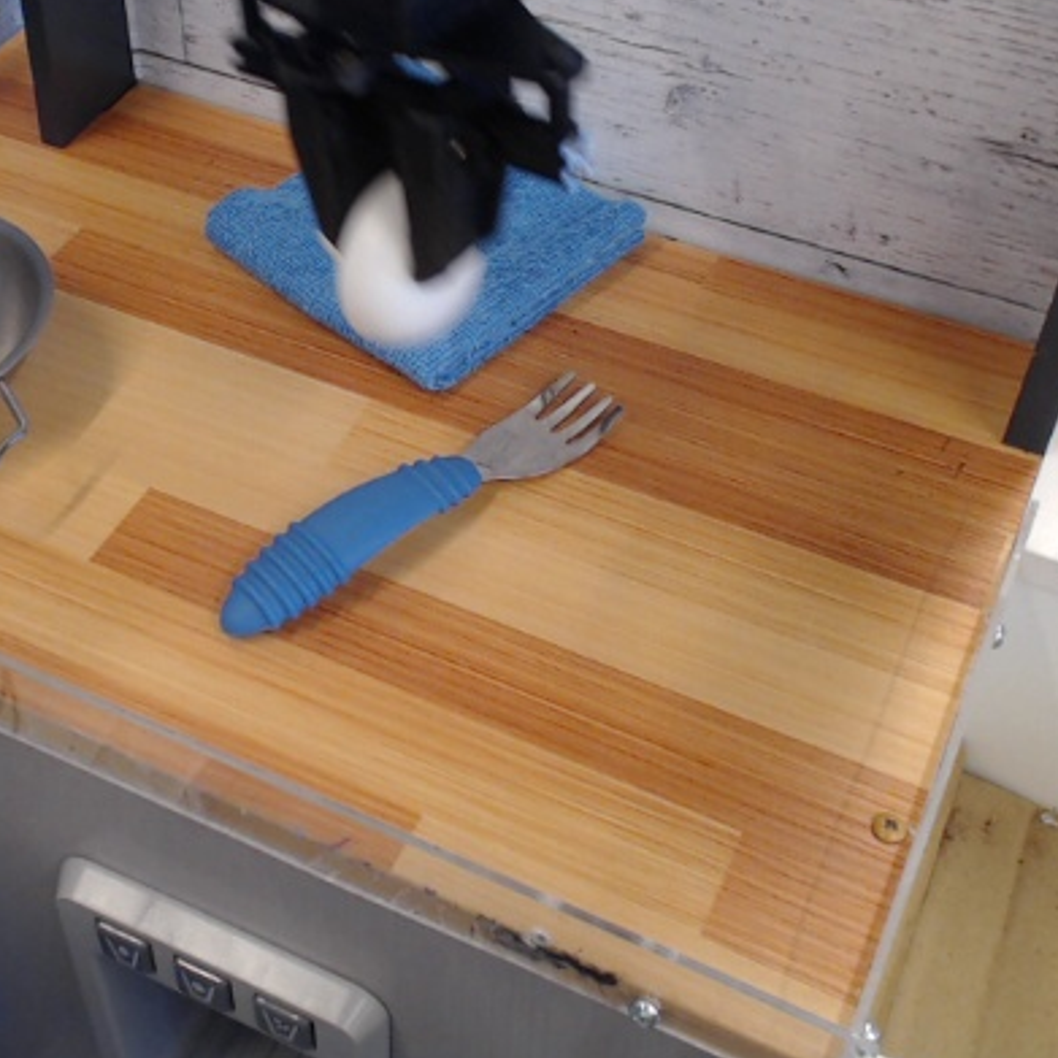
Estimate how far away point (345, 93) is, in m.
0.398
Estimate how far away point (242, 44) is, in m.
0.412
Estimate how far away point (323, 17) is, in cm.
37.7
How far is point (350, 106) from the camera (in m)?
0.399
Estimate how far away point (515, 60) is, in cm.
35.8
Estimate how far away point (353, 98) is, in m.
0.397
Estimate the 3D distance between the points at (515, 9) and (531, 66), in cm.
2.7
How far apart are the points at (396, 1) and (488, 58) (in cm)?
2.4
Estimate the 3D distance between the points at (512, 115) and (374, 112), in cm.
3.7
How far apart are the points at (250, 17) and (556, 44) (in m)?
0.087
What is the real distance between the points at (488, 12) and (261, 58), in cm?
6.5
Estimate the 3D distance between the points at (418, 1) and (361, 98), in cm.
3.9
